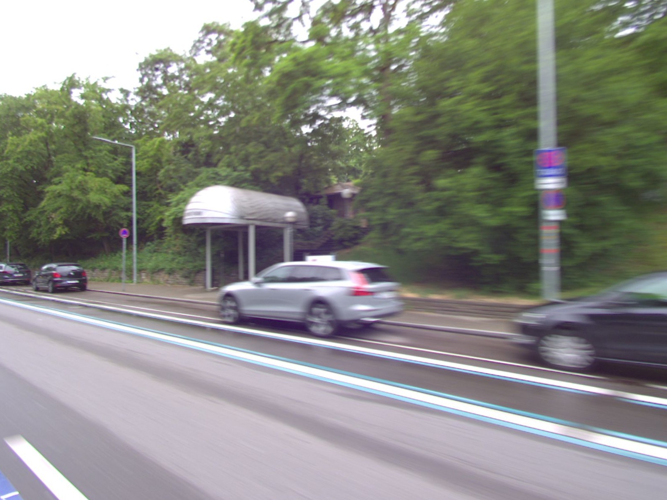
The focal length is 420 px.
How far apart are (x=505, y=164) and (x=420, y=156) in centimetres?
217

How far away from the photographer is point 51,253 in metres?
36.0

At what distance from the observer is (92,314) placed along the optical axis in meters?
12.2

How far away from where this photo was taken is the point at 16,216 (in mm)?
29932

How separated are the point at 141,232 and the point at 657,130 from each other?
2996cm

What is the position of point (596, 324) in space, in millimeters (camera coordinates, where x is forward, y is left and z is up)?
(5811, -3482, -961)

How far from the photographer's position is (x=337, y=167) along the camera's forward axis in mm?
23915

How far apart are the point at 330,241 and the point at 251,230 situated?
672 centimetres

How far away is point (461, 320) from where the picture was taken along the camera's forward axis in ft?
33.7

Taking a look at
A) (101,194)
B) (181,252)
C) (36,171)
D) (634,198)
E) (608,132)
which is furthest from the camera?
(36,171)

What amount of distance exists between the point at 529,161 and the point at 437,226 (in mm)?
2647

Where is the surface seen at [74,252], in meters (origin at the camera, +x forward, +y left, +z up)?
(33.47, 21.32, -0.21)

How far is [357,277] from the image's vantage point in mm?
8153

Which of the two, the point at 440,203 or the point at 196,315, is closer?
the point at 440,203

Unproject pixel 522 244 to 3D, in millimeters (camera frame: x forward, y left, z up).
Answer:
(10577, -4606, 122)

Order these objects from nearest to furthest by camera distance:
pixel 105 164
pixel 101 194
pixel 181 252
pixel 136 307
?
1. pixel 136 307
2. pixel 181 252
3. pixel 101 194
4. pixel 105 164

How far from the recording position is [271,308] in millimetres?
9154

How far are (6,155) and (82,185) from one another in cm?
983

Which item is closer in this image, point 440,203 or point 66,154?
point 440,203

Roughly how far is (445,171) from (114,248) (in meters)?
33.5

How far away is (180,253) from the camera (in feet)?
86.6

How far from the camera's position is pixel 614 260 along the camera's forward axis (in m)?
12.7

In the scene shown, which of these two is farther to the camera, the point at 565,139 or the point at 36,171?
the point at 36,171
